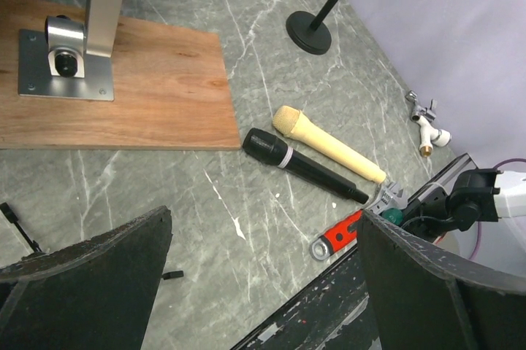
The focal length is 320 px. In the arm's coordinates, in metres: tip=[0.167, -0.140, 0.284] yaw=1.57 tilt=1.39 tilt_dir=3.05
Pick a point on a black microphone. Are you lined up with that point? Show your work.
Black microphone: at (265, 147)
Going straight down, the gripper lands at: (165, 288)
Gap right in the image ≈ 0.103 m
Gap up in the image ≈ 0.203 m
Image right, in the arm's axes = (cos(yaw), sin(yaw)) = (cos(1.57), sin(1.57)) = (0.001, 1.000)
Image up, in the arm's axes = (-sin(yaw), cos(yaw)) = (-1.000, 0.001)
Move = gap right · image right + gap up · image up = 0.103 · (0.001, 1.000) + 0.203 · (-1.000, 0.001) = (-0.203, 0.103) m
Goal = tip + move = (0.167, -0.140) + (-0.203, 0.103) = (-0.036, -0.037) m
Length of the move = √((-0.203)² + 0.103²) = 0.228 m
Lined up (within 0.02 m)? 0.228 ≥ 0.02, so no
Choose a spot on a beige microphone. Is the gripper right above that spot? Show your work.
Beige microphone: at (294, 124)
Going straight down, the gripper lands at: (165, 288)
Gap right in the image ≈ 0.148 m
Gap up in the image ≈ 0.256 m
Image right, in the arm's axes = (cos(yaw), sin(yaw)) = (cos(1.57), sin(1.57)) = (0.001, 1.000)
Image up, in the arm's axes = (-sin(yaw), cos(yaw)) = (-1.000, 0.001)
Move = gap right · image right + gap up · image up = 0.148 · (0.001, 1.000) + 0.256 · (-1.000, 0.001) = (-0.256, 0.148) m
Goal = tip + move = (0.167, -0.140) + (-0.256, 0.148) = (-0.089, 0.008) m
Length of the move = √((-0.256)² + 0.148²) = 0.296 m
Lined up (within 0.02 m)? 0.296 ≥ 0.02, so no
